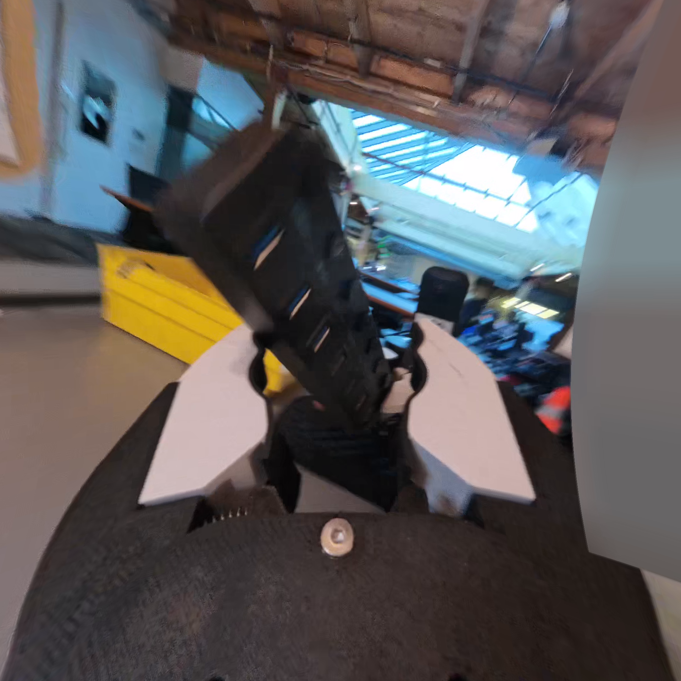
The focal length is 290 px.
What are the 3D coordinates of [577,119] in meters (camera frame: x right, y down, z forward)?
(2.615, -2.439, 3.156)

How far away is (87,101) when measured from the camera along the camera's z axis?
12.131 ft

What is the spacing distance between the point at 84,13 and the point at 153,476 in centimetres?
589.5

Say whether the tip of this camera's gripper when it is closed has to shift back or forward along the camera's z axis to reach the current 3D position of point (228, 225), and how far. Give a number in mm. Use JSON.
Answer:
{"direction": "back", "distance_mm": 76}

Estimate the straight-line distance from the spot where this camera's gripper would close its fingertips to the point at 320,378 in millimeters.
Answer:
35

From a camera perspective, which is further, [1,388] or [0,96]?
[0,96]

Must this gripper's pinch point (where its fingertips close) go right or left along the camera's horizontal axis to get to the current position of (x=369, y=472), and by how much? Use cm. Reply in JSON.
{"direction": "right", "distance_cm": 2.9}

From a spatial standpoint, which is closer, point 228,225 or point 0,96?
point 228,225

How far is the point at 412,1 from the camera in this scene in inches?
111.67

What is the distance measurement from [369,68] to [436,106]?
3.325ft

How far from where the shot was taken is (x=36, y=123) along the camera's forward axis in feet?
1.108

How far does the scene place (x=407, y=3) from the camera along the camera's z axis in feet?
9.427

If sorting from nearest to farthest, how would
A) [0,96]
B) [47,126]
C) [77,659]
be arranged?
[77,659] → [0,96] → [47,126]

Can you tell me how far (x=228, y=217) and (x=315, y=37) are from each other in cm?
548.3

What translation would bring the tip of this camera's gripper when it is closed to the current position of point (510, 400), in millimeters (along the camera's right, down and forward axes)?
(49, 27, -62)

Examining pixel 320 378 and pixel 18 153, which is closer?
pixel 320 378

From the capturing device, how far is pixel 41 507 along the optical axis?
0.171 metres

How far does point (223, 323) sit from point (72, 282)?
372 millimetres

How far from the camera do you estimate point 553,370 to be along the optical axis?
2163mm

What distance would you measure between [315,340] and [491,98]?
486.8 cm

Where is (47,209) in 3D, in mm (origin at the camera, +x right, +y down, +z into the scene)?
(-3844, -1721, 3751)

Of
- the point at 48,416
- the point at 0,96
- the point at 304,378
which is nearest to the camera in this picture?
the point at 304,378

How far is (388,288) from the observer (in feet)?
9.902

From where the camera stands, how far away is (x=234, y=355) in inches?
3.92

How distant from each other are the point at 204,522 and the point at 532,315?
5.593m

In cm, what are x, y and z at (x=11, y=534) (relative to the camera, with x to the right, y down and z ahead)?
(-17.9, 10.5, 15.5)

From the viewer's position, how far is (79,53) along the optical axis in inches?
136.37
